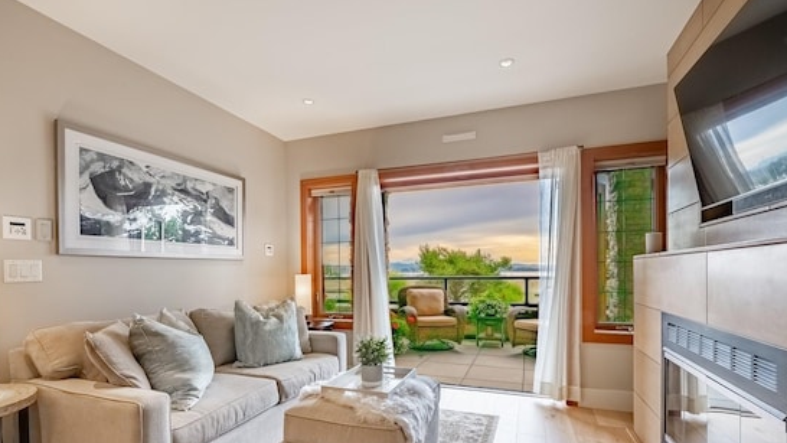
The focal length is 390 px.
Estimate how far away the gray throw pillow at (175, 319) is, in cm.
255.1
